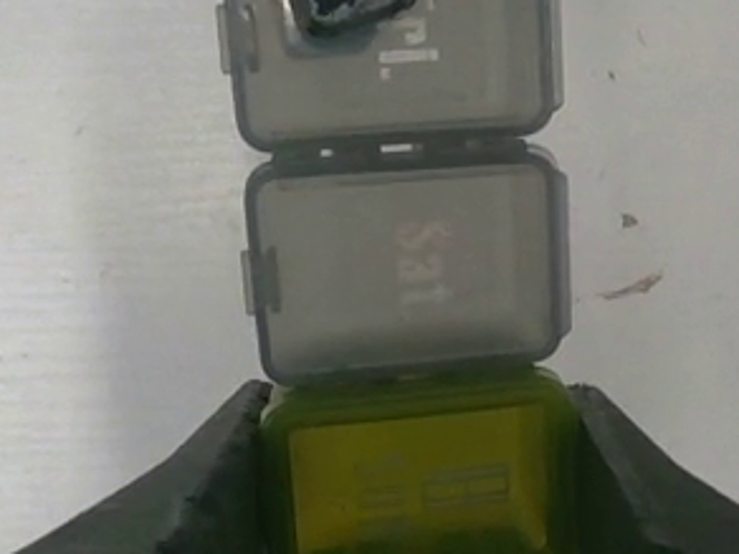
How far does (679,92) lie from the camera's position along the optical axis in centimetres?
23.8

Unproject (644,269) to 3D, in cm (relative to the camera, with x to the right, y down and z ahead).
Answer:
(6.7, -0.2, 23.7)

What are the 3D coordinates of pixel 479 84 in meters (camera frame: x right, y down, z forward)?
(0.013, -0.023, 0.119)

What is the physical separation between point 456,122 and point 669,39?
13.9 cm

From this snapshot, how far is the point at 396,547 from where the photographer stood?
0.124 metres

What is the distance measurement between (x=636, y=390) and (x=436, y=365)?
5.00 inches

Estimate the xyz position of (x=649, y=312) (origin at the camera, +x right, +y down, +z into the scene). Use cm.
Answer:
(6.9, 0.9, 23.7)

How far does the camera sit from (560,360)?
0.235 metres

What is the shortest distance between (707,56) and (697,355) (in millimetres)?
74

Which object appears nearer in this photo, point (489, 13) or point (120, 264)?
point (489, 13)

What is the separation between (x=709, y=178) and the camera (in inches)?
9.39

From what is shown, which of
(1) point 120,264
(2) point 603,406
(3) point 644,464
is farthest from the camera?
(1) point 120,264

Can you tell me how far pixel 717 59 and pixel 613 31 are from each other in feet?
0.090

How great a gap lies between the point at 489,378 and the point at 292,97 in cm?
4.3

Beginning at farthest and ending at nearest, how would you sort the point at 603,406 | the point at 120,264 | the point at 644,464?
the point at 120,264 > the point at 603,406 > the point at 644,464

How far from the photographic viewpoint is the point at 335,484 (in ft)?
0.400

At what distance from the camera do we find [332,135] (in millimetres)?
120

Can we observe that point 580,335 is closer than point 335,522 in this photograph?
No

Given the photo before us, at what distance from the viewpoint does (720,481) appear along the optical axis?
0.239 metres

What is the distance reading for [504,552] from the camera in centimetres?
12.5

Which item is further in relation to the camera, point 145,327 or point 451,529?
point 145,327

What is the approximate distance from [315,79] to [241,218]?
0.113 metres

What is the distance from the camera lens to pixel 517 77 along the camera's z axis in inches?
4.71
